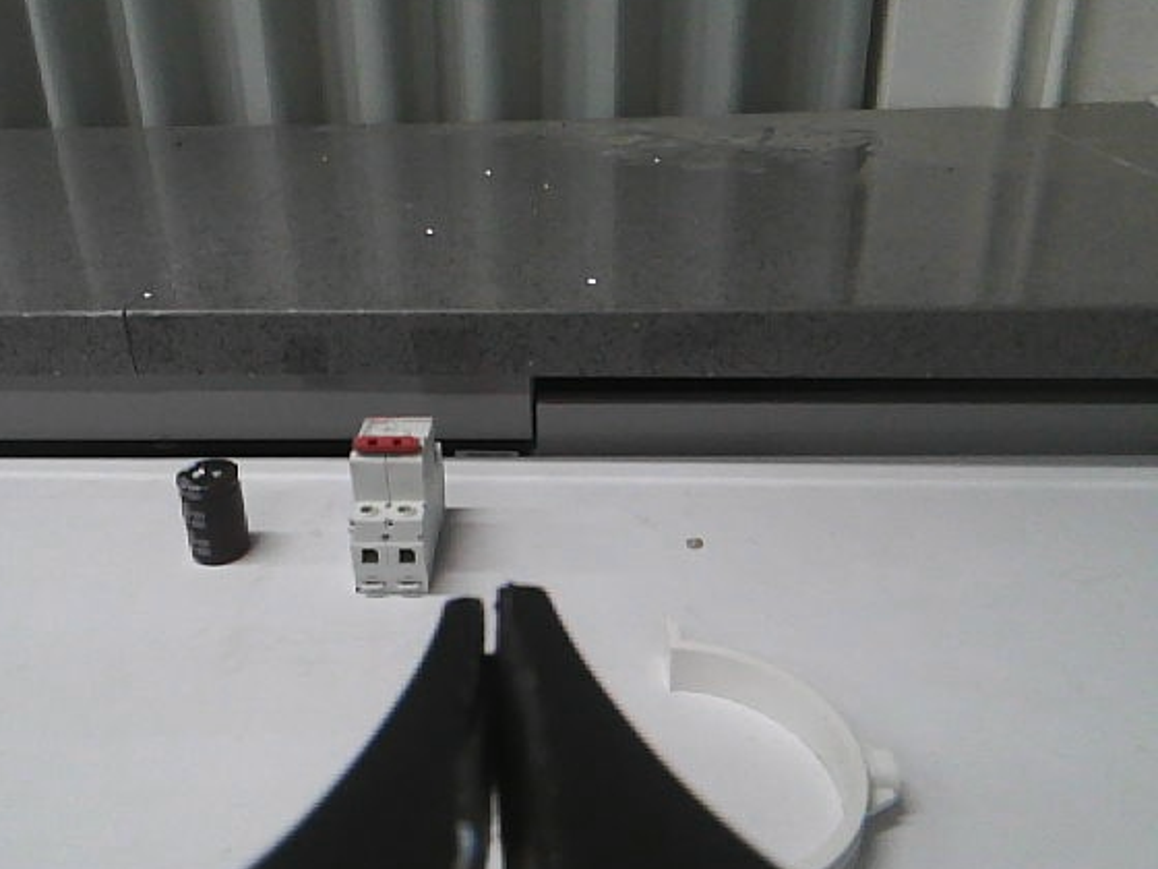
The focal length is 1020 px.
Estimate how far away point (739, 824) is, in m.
0.357
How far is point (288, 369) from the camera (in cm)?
57.4
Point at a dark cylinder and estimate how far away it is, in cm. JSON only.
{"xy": [209, 487], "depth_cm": 49.6}
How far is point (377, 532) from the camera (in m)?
0.471
